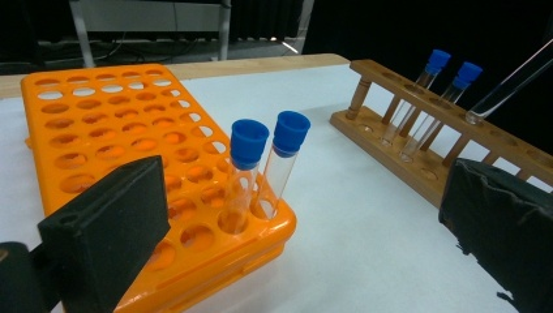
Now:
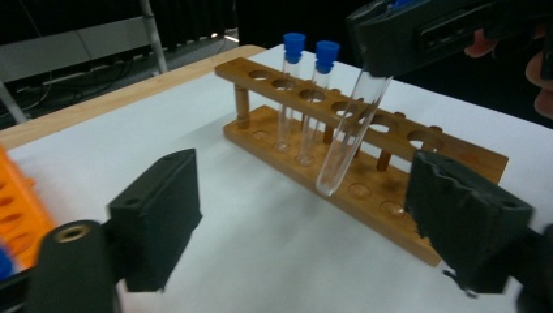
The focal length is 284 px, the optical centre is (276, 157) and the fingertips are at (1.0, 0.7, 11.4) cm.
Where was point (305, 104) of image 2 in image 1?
[438, 110]
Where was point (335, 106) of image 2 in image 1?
[460, 117]
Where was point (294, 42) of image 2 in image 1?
[441, 57]
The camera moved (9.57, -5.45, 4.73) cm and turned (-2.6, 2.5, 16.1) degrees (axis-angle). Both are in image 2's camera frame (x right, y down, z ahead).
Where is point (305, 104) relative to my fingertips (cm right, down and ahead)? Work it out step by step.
Same point in image 1: (438, 110)
Lens distortion: small
Without the rotation = (438, 110) rotated by (2.6, -2.5, -16.1) degrees = (403, 57)
Disparity in x = 403 - 305 = 98 px
Pixels from centre = 403 - 276 = 127 px
Depth = (focal length · move right - pixels from centre · move ahead) / disparity = (284 · 9.57 - 127 · 4.73) / 98 = (2717.88 - 600.71) / 98 = 2117.17 / 98 = 21.6 cm
Right of the camera = (x - centre x) · depth / focal length = (305 - 276) · 21.6 / 284 = 2.2 cm
Down from the camera = (y - centre y) · depth / focal length = (104 - 157) · 21.6 / 284 = -4.0 cm
From the fingertips = (right, down, depth) - fingertips = (2.2, -4.0, 21.6) - (1.0, 0.7, 11.4) = (1.2, -4.7, 10.2) cm
Is that point where the fingertips would close? no
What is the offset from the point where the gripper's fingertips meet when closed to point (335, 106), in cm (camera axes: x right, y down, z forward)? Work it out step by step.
Same point in image 1: (460, 117)
Lens distortion: small
Without the rotation = (460, 117) rotated by (2.6, -2.5, -16.1) degrees = (425, 58)
Disparity in x = 425 - 335 = 90 px
Pixels from centre = 425 - 276 = 149 px
Depth = (focal length · move right - pixels from centre · move ahead) / disparity = (284 · 9.57 - 149 · 4.73) / 90 = (2717.88 - 704.77) / 90 = 2013.11 / 90 = 22.4 cm
Right of the camera = (x - centre x) · depth / focal length = (335 - 276) · 22.4 / 284 = 4.7 cm
Down from the camera = (y - centre y) · depth / focal length = (106 - 157) · 22.4 / 284 = -4.0 cm
From the fingertips = (right, down, depth) - fingertips = (4.7, -4.0, 22.4) - (1.0, 0.7, 11.4) = (3.7, -4.7, 11.0) cm
Is that point where the fingertips would close? no
